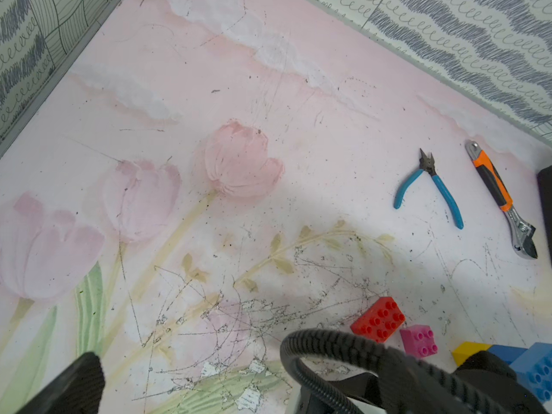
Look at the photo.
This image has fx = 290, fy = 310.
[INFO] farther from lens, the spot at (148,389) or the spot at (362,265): The spot at (362,265).
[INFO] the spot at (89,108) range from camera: 33.2 cm.
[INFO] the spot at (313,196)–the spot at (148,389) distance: 29.1 cm.
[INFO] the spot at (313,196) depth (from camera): 41.5 cm.
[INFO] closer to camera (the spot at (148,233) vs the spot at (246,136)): The spot at (148,233).
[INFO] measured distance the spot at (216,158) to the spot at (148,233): 12.5 cm.
